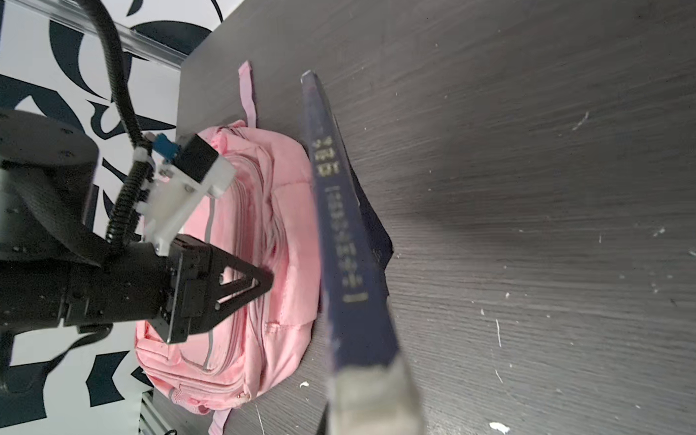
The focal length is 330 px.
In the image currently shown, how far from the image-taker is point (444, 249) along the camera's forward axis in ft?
0.84

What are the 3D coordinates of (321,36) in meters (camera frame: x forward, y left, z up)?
(0.421, 0.032, 0.212)

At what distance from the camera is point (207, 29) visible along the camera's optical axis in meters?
0.69

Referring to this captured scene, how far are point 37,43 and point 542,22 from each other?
32.75 inches

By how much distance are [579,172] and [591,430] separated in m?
0.14

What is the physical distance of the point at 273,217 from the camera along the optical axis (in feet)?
1.10

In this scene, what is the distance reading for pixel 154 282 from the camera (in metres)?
0.24

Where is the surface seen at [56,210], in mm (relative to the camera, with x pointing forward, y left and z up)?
(180, 149, 3)

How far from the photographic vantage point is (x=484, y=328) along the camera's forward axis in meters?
0.23

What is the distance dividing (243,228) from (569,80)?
1.025ft

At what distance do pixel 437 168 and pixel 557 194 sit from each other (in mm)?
94

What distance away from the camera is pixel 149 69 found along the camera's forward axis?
75.5 cm

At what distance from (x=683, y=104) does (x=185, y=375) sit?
51.4 centimetres

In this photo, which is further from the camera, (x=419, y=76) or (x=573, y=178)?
(x=419, y=76)

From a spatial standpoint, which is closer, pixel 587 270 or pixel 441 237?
pixel 587 270

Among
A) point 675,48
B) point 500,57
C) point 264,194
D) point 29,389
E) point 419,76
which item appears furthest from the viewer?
point 29,389

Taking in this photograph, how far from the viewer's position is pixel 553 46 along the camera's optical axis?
0.21 m

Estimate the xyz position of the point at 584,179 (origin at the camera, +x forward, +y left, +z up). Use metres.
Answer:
(0.192, -0.144, 0.021)

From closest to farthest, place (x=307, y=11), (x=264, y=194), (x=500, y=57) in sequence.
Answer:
(x=500, y=57) < (x=264, y=194) < (x=307, y=11)

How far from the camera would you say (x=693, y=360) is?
0.492 ft

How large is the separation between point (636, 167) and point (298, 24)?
0.43 metres

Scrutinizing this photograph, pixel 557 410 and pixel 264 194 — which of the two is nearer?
pixel 557 410

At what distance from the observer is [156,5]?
2.092 ft
